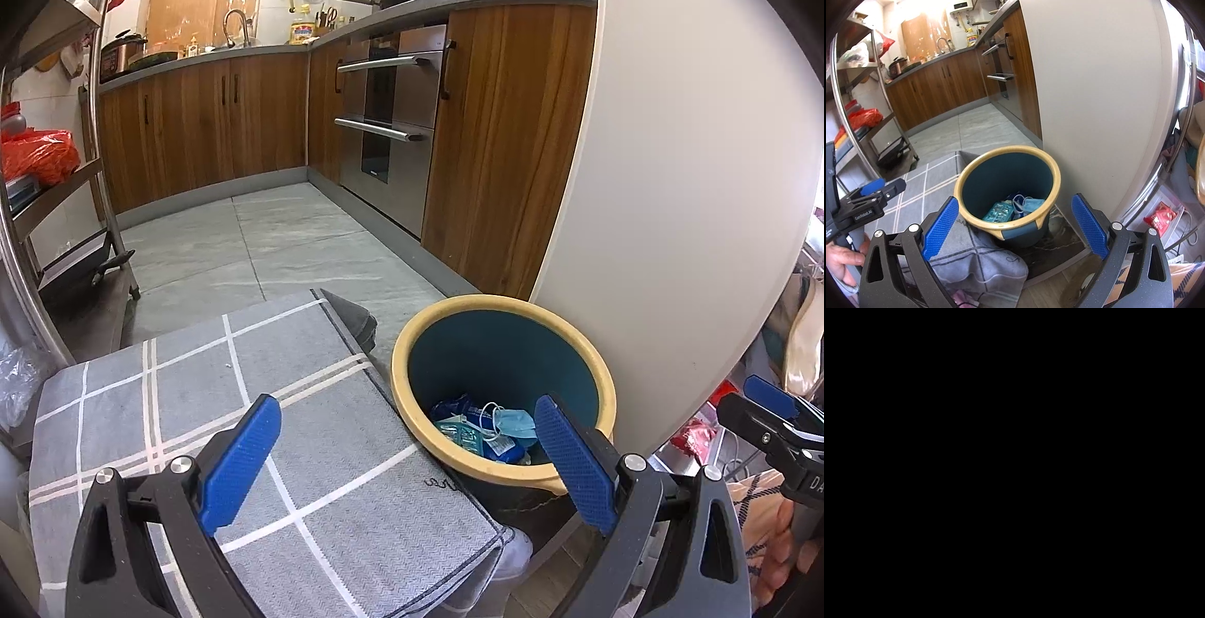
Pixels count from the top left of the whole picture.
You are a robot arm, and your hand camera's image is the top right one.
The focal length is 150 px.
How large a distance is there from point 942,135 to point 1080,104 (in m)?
1.389

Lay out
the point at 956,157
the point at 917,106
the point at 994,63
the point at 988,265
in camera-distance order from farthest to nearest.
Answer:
the point at 917,106, the point at 994,63, the point at 956,157, the point at 988,265

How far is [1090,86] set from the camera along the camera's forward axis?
0.610 ft

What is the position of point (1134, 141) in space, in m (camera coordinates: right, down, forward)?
(0.158, -0.020, 0.145)

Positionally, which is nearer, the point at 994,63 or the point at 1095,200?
the point at 1095,200

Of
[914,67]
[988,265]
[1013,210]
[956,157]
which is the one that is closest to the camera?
[988,265]

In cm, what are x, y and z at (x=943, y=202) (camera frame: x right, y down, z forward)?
(-19.8, 12.6, 35.2)

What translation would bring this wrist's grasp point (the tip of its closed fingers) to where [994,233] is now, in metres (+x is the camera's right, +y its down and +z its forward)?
(-0.041, 0.105, 0.110)

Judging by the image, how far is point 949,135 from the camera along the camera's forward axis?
1261mm

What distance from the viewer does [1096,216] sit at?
2.97 inches

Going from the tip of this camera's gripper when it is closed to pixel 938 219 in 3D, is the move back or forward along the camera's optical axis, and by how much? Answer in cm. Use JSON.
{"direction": "back", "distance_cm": 5.4}

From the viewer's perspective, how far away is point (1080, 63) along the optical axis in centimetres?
17.9

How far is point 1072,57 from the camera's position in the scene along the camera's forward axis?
187mm

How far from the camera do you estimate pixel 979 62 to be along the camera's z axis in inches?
56.97

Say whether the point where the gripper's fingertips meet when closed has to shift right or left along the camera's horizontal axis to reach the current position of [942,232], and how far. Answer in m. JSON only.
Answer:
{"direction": "left", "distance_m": 0.049}

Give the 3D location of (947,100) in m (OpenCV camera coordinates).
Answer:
(-0.841, -0.682, 1.562)

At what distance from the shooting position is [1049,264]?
1.187 feet

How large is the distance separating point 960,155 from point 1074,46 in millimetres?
506

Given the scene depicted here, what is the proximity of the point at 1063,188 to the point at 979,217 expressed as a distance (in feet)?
0.862

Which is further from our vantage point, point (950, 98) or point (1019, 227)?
point (950, 98)

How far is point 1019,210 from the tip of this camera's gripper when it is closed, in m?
0.356

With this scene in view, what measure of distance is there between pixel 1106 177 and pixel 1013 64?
686 mm

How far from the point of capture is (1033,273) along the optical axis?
0.343m

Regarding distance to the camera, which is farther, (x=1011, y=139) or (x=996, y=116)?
(x=996, y=116)

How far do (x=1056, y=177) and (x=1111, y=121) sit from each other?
0.175 meters

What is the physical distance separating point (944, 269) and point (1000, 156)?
351 millimetres

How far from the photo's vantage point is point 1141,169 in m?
0.146
